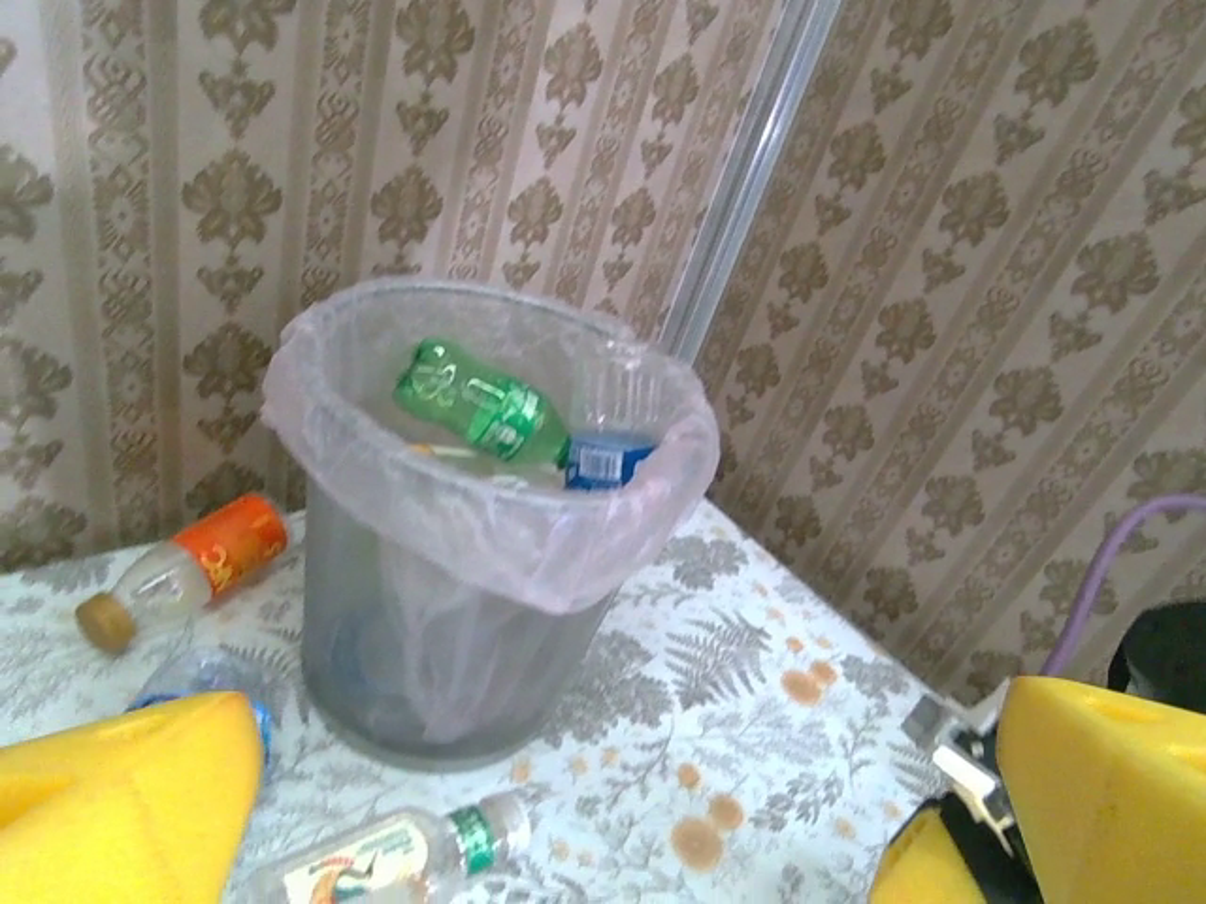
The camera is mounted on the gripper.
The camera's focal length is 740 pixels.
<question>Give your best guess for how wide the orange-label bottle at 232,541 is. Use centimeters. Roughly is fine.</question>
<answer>7 cm.</answer>
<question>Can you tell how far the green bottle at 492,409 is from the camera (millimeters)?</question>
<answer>538 mm.</answer>
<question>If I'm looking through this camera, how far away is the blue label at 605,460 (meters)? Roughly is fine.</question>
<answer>0.49 m.</answer>
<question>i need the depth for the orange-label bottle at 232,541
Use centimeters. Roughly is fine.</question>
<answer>58 cm.</answer>
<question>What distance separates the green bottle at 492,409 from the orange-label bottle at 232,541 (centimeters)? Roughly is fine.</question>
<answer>24 cm.</answer>
